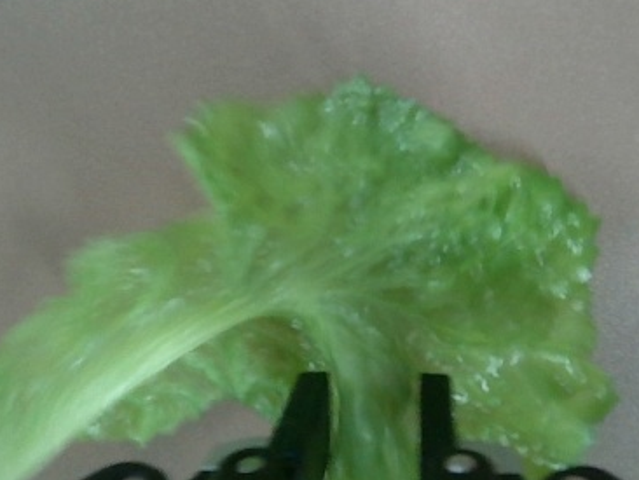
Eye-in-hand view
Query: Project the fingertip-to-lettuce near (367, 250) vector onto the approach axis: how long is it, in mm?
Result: Something like 8 mm.
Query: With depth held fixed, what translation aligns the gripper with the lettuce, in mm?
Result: Shift 1 mm to the left and 45 mm up.
